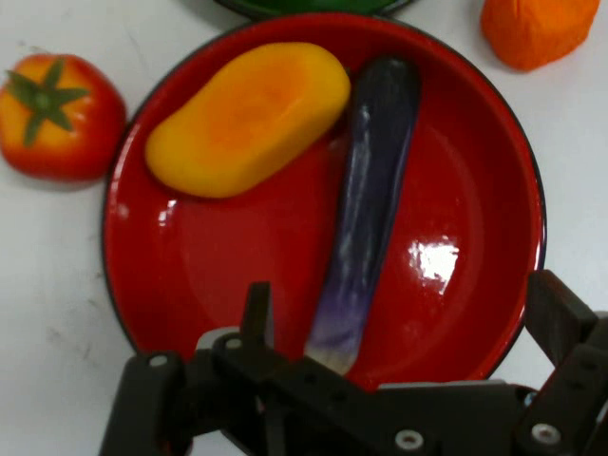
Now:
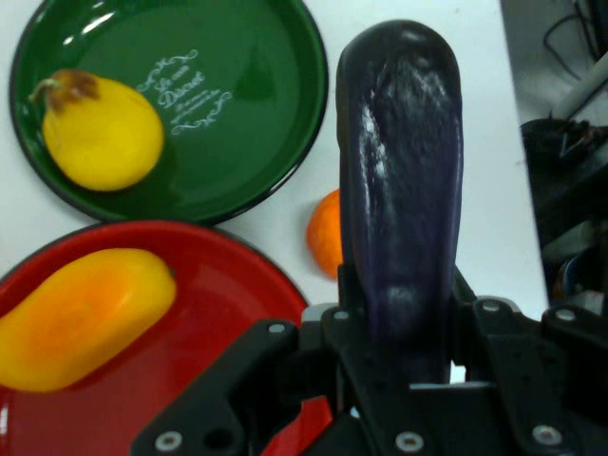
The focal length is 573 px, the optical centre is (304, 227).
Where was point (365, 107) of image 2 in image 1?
out of view
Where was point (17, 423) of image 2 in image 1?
[189, 241]
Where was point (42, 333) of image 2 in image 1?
[221, 130]
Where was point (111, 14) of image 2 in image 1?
out of view
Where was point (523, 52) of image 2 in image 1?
out of view
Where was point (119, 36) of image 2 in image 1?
out of view
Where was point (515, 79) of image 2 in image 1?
out of view
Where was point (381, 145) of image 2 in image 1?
out of view
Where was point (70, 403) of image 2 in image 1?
[241, 219]
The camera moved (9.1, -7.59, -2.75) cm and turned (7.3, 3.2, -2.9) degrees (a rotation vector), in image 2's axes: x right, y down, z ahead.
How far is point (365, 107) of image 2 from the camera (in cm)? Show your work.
Same point in image 1: out of view, so can't triangulate
Depth ≈ 15.6 cm
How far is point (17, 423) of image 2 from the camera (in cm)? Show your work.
Same point in image 1: (189, 241)
Lens distortion: small
Corrected for the turn = (189, 241) rotated by (-7.3, -3.2, 2.9) degrees = (151, 308)
Disparity in x = 151 − 17 = 134 px
Pixels from centre = 151 − 304 = -153 px
Depth = (focal length × move right − pixels from centre × move ahead) ÷ disparity = (573 × 9.1 − (-153) × (-2.75)) ÷ 134 = (5214.3 − 420.75) ÷ 134 = 4793.55 ÷ 134 = 35.8 cm
